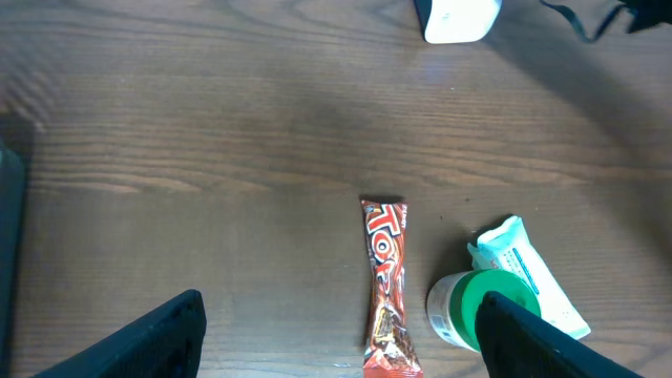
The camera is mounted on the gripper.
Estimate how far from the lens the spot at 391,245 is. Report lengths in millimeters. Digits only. 326
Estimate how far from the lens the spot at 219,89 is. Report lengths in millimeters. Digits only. 392
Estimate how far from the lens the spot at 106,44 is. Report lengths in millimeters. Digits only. 397
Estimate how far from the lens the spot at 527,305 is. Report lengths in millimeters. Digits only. 262
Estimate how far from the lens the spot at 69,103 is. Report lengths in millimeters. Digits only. 370
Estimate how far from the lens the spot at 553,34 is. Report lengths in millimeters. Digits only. 467
